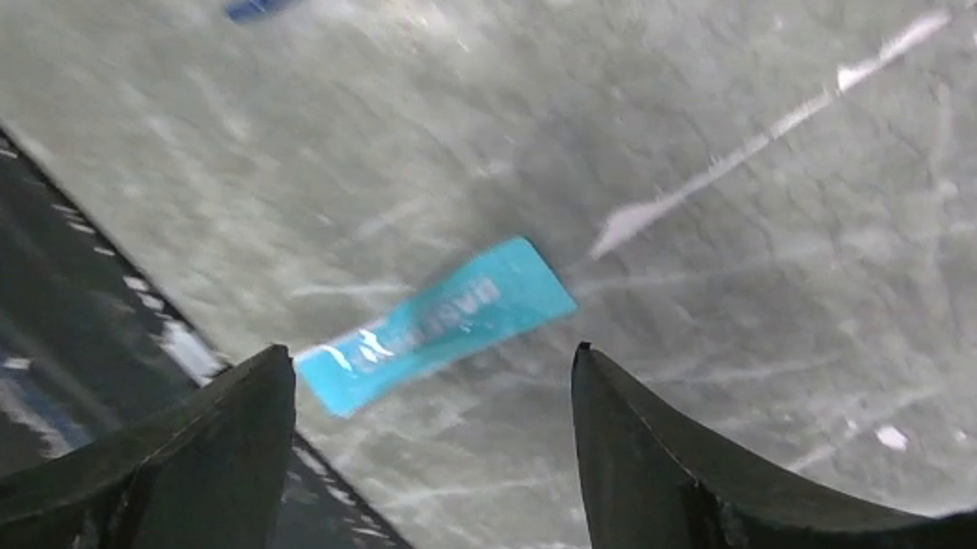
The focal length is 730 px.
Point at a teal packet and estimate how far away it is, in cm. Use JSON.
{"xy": [434, 326], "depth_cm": 19.4}
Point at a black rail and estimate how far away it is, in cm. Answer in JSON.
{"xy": [15, 296], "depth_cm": 21.5}
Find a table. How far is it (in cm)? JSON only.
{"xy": [741, 54], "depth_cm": 15.4}
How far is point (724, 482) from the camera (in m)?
0.079
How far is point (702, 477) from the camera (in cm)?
8.1
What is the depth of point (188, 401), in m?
0.111
